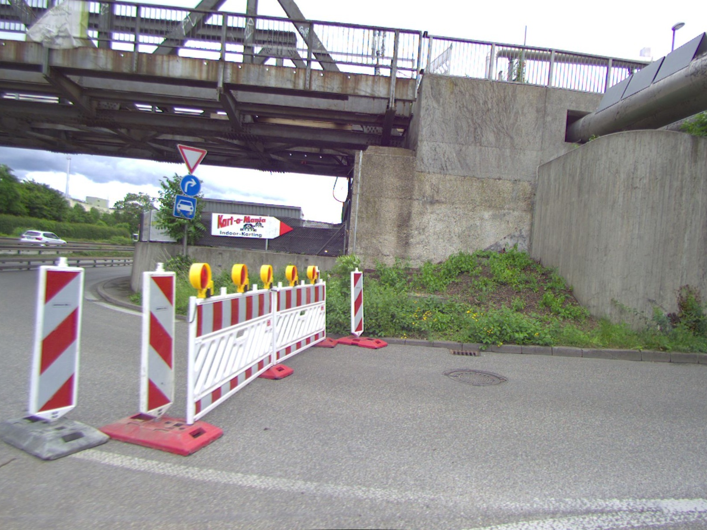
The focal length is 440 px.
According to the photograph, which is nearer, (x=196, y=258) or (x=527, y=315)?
(x=527, y=315)

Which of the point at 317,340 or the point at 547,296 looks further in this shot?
the point at 547,296

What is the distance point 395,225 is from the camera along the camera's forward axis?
12.8 meters

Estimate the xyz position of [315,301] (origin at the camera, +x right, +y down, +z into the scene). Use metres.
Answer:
(-0.64, 0.59, 7.33)

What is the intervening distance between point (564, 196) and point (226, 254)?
929cm

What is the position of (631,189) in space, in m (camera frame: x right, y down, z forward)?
(5.84, -1.53, 9.06)

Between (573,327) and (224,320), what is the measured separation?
253 inches

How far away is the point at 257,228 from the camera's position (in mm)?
12849

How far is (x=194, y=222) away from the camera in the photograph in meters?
12.7

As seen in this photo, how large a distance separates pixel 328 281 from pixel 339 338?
92.7 inches

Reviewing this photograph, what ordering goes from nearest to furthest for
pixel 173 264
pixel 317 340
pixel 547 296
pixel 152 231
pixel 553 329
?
1. pixel 317 340
2. pixel 553 329
3. pixel 547 296
4. pixel 173 264
5. pixel 152 231

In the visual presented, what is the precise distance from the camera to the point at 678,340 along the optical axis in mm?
7753

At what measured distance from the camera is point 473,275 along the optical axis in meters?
10.9

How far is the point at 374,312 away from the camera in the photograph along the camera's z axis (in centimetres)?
838

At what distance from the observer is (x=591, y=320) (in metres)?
9.08

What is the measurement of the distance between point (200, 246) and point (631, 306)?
1102 centimetres

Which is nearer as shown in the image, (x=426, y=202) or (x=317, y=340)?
(x=317, y=340)

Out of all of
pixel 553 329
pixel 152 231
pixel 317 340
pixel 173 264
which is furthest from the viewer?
pixel 152 231

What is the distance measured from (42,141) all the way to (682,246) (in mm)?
24223

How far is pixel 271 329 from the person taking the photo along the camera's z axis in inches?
219

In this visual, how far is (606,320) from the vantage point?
774 centimetres

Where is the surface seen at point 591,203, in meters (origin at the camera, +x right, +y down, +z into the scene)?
(5.32, -1.32, 9.69)

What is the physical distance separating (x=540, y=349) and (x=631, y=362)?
4.45ft
